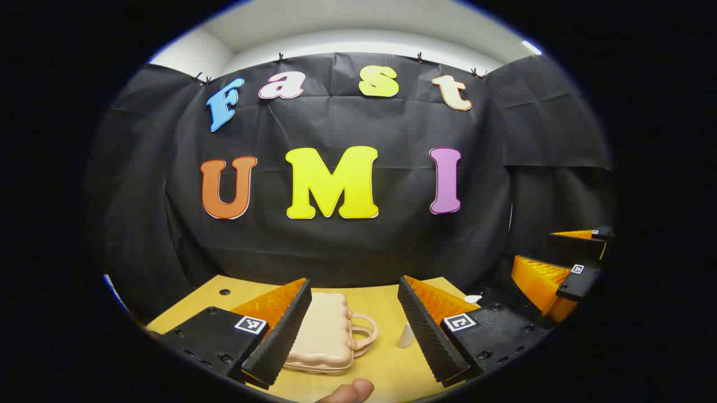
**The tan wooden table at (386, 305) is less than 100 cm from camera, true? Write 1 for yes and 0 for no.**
1

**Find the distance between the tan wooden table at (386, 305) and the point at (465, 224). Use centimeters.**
~49.7 cm.

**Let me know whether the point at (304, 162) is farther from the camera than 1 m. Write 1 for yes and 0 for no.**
0

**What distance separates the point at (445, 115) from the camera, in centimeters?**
~64.9 cm.

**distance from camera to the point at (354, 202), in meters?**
~0.624 m.

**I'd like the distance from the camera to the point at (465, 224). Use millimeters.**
~673 mm.

